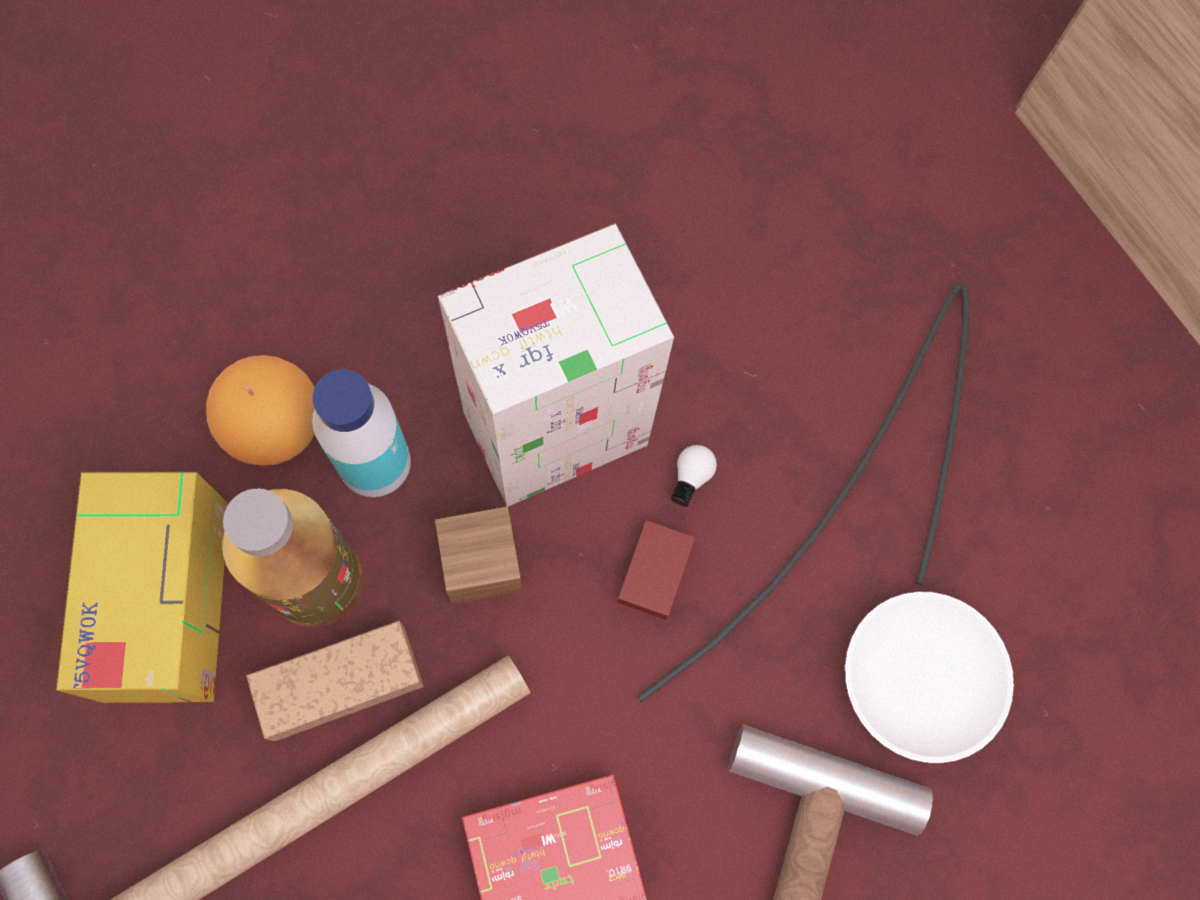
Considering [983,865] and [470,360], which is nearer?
[470,360]

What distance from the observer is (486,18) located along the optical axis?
84.5 cm

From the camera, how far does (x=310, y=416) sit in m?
0.716

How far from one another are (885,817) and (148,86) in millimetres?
653

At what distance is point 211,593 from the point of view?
2.302ft

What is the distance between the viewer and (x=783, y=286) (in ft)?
2.607

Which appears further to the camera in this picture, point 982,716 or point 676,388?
point 676,388

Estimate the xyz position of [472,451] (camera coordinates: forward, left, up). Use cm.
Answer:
(75.5, 7.8, -0.1)

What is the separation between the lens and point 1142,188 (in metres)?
0.765

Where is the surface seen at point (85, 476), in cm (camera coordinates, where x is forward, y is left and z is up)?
(66.9, 27.9, -1.4)

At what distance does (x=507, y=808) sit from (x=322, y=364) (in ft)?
0.963

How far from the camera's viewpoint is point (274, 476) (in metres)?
0.746

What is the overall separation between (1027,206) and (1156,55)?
0.454ft

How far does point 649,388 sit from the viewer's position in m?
0.650

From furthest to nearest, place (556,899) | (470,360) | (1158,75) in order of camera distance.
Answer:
(1158,75)
(556,899)
(470,360)

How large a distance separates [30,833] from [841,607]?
47.7 centimetres

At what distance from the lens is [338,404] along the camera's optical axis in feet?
2.081

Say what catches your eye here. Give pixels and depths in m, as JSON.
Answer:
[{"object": "bulb", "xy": [693, 472], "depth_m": 0.735}]
